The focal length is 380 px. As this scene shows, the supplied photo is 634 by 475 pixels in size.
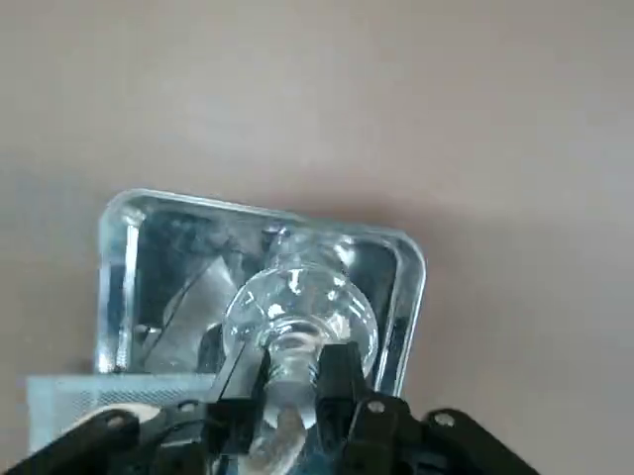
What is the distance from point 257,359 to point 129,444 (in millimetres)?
47

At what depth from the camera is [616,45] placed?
0.766 ft

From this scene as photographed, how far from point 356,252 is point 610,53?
0.199 metres

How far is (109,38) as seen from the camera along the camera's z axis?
236 millimetres

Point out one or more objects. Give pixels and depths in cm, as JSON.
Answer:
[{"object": "tray", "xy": [408, 287], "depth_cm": 25.1}]

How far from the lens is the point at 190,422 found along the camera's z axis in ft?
0.318

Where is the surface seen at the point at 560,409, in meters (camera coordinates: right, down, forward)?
(0.175, 0.123, 0.277)

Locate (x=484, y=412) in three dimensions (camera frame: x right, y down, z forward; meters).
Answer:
(0.121, 0.125, 0.278)

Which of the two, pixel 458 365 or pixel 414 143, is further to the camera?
pixel 458 365

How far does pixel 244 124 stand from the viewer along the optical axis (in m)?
0.245

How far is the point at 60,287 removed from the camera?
10.48 inches

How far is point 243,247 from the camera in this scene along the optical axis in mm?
258

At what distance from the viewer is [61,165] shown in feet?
0.823

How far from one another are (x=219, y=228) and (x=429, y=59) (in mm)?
171

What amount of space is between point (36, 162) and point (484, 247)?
11.95 inches

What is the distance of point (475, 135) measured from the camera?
0.244 m
